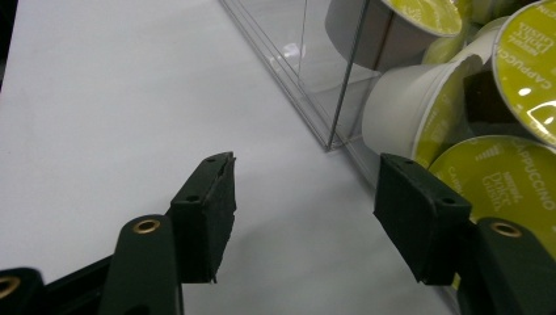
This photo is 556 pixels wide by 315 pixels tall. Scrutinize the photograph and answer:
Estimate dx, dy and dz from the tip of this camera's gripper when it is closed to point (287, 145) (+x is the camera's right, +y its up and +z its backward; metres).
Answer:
(-0.005, 0.014, -0.036)

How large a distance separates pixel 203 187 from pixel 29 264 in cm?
9.1

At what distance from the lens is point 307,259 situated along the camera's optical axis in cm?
11.4

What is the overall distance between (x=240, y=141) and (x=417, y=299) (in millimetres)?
105

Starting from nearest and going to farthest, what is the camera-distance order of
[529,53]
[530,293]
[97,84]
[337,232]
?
[530,293] → [529,53] → [337,232] → [97,84]

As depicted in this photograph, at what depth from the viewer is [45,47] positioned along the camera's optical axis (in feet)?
0.63

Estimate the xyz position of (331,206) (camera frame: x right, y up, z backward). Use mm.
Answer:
(24, -22, -129)

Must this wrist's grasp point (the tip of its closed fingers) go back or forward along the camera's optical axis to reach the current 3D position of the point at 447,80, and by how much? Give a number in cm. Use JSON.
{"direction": "back", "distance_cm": 2.1}

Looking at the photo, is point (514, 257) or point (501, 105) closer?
point (514, 257)

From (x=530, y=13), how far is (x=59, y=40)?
26.0 cm

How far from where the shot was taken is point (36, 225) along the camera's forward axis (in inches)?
4.66

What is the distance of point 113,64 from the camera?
0.18m

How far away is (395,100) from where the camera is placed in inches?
4.12

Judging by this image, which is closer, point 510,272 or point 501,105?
point 510,272

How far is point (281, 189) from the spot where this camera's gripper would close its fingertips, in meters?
0.02

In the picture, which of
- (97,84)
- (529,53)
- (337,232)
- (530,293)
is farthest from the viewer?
(97,84)

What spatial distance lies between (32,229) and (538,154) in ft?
0.60

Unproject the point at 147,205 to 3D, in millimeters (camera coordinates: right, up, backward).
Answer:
(-58, -21, -126)

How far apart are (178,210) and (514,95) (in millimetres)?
97

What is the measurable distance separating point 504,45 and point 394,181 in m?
0.05

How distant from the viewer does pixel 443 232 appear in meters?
0.07

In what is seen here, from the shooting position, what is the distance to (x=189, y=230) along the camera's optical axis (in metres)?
0.07

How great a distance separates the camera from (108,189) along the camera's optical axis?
12.9 cm

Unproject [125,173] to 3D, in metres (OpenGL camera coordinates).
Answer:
(-0.073, -0.008, -0.135)

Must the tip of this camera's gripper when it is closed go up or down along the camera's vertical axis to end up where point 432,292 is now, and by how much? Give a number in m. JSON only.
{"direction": "down", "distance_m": 0.044}

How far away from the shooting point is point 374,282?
0.11 meters

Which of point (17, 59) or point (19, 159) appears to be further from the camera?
point (17, 59)
